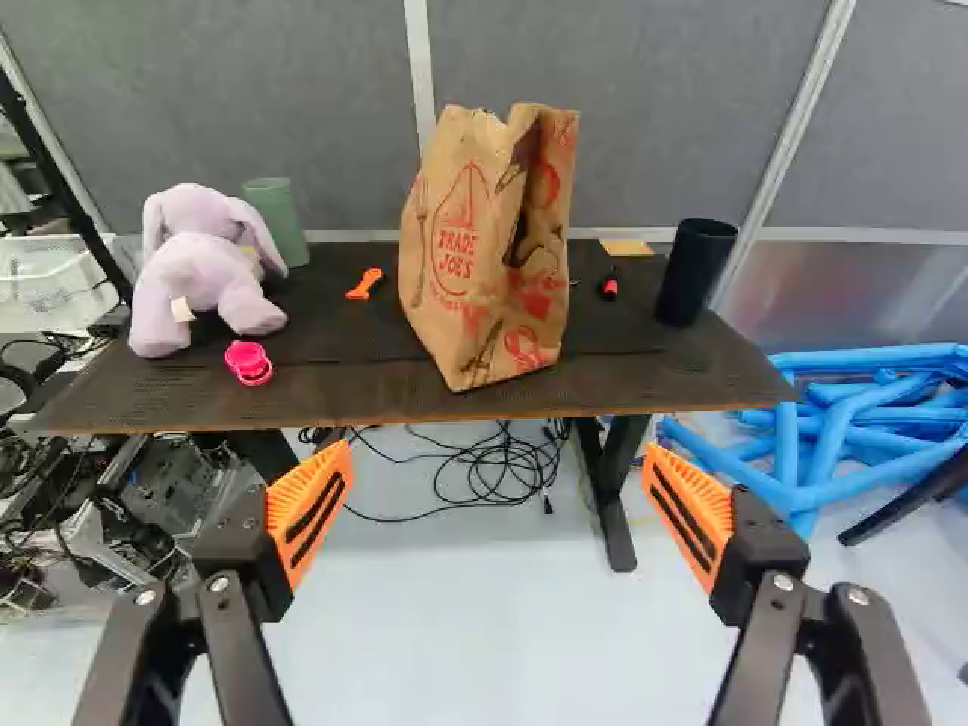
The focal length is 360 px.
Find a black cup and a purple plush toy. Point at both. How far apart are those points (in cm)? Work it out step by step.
Black cup: pixel (696, 271), depth ≈ 58.1 cm
Purple plush toy: pixel (203, 271), depth ≈ 54.4 cm
Difference across the image ≈ 77.2 cm
Depth difference = 58.1 − 54.4 = 3.7 cm
Distance = √(difference across the image² + depth difference²) = √(77.2² + 3.7²) = 77.3 cm
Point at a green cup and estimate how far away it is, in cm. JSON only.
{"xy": [277, 218], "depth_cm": 73.2}
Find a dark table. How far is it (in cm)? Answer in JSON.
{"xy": [354, 365], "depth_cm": 56.7}
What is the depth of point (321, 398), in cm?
51.0
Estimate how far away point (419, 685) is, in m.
0.77
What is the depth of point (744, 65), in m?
0.80
